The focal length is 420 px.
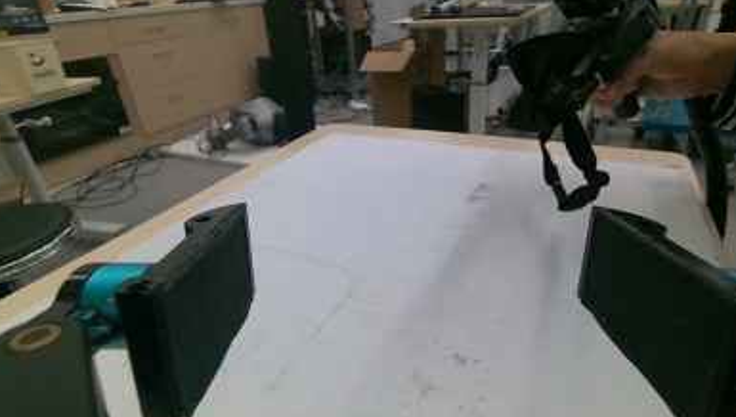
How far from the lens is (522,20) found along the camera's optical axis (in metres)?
1.844

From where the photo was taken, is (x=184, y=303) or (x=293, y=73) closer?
(x=184, y=303)

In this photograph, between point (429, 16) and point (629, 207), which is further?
point (429, 16)

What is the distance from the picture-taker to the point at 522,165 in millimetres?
528

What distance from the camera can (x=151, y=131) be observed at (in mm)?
2768

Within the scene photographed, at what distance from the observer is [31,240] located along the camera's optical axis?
3.036 ft

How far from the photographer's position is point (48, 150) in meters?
2.315

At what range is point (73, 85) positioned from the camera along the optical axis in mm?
1378

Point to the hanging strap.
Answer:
[568,169]

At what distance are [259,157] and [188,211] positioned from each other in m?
1.963

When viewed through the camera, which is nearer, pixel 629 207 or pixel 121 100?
pixel 629 207

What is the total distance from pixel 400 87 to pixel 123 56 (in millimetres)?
1703

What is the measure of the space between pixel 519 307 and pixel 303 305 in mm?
164

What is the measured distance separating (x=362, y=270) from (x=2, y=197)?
2.144 meters

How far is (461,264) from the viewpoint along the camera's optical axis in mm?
355

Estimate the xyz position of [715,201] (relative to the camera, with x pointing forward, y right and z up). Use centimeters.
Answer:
(39.6, 34.0, 0.7)

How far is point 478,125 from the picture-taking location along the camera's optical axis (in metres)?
2.145

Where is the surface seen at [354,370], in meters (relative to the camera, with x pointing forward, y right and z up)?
(0.266, -0.008, -0.103)
